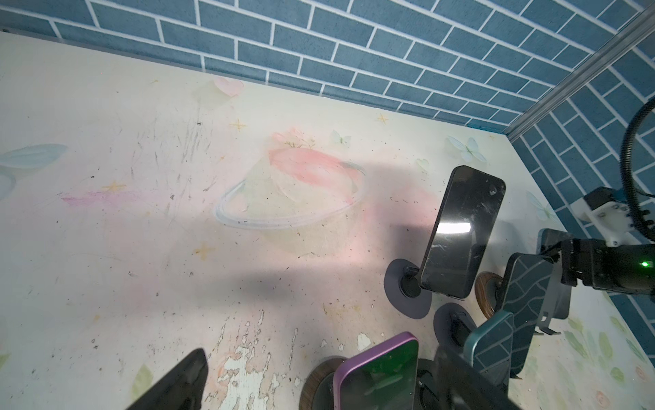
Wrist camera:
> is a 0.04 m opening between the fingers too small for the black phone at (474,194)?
Yes.
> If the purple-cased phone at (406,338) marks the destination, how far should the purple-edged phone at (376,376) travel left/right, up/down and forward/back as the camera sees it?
Right 0.023 m, up 0.022 m and forward 0.007 m.
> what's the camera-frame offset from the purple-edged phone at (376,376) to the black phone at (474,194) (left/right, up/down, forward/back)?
Right 0.149 m, up 0.133 m and forward 0.118 m.
